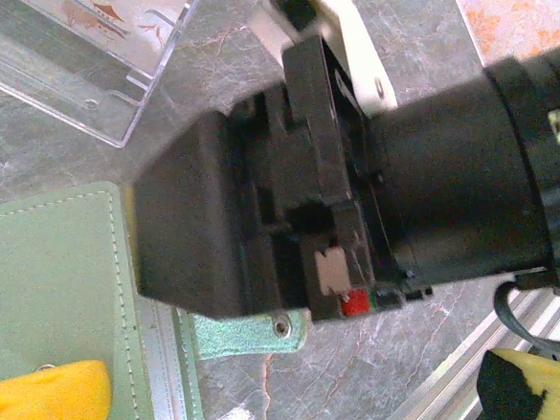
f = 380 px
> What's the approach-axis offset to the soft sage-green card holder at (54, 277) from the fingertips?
0.8 inches
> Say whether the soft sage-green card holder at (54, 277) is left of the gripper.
yep
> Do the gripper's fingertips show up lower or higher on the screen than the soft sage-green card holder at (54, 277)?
lower
